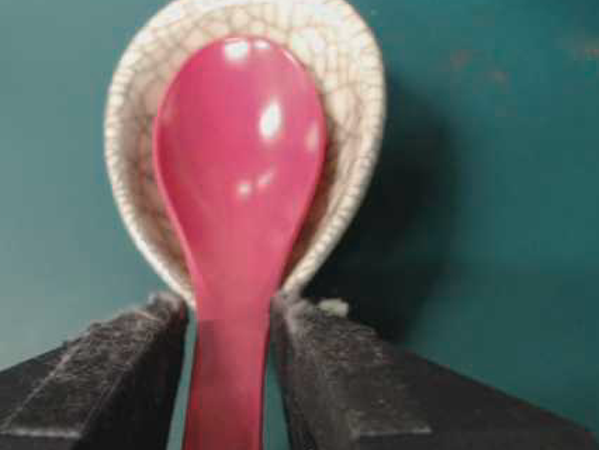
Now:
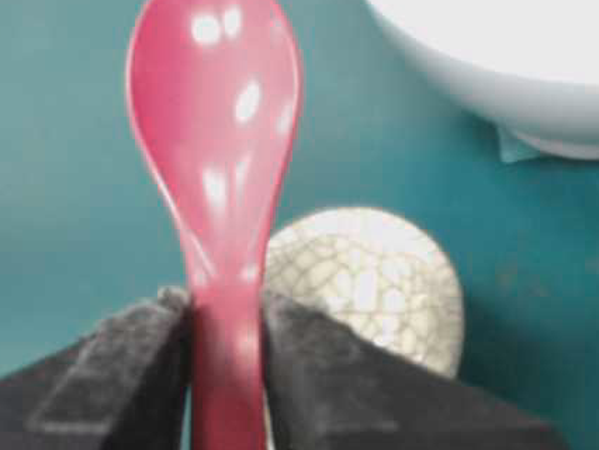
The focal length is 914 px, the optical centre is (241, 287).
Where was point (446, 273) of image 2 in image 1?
[376, 47]
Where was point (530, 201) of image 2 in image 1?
out of view
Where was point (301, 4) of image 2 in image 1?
out of view
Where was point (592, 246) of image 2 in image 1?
[566, 22]
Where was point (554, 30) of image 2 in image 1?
out of view
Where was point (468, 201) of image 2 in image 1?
out of view
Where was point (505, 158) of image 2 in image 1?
out of view
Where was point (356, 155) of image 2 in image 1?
out of view
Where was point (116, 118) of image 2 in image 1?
out of view
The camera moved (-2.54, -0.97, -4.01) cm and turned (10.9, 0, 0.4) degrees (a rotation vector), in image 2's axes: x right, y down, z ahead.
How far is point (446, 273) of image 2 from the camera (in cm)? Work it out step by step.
Same point in image 1: (376, 47)
Lens distortion: small
Corrected for the turn = (376, 47) rotated by (-10.9, 0, -0.4) degrees = (371, 225)
Disparity in x = 371 − 446 = -75 px
Pixels from centre = 371 − 241 = 130 px
Depth = (focal length × move right − pixels from centre × move ahead) / disparity = (914 × (-2.54) − 130 × (-4.01)) / (-75) = (-2321.56 − (-521.3)) / (-75) = -1800.26 / (-75) = 24.0 cm
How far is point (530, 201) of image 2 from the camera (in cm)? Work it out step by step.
Same point in image 1: out of view, so can't triangulate
Depth ≈ 28.8 cm
